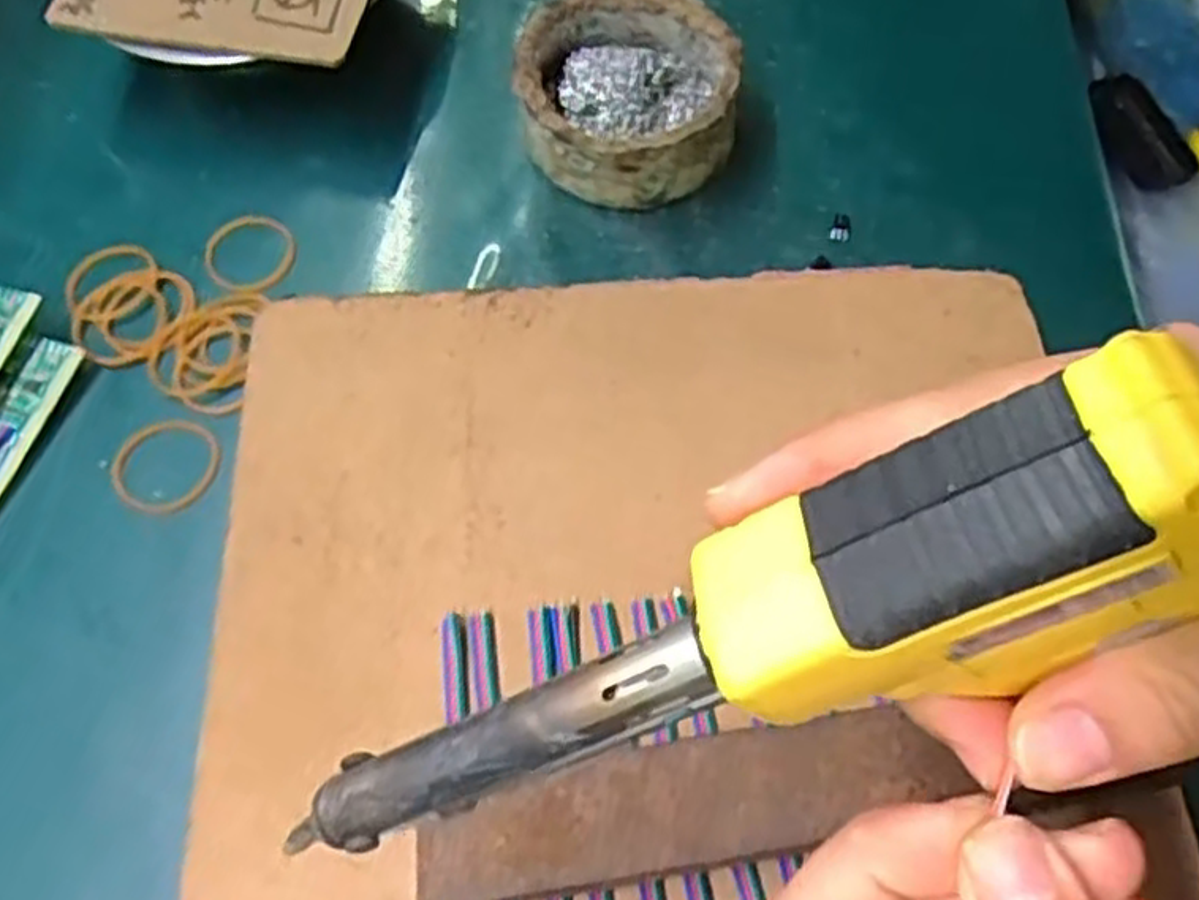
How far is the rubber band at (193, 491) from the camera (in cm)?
33.4
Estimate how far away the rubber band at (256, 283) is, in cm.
37.5
